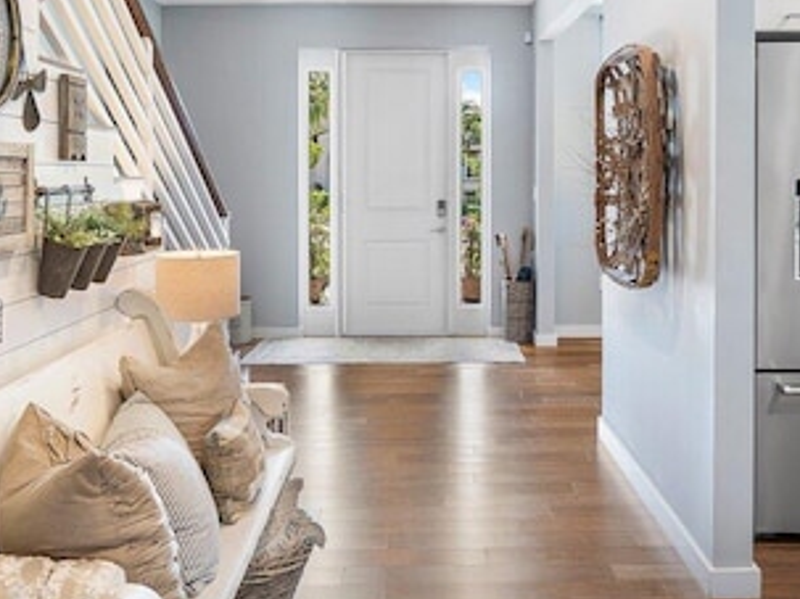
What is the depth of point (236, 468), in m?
2.236
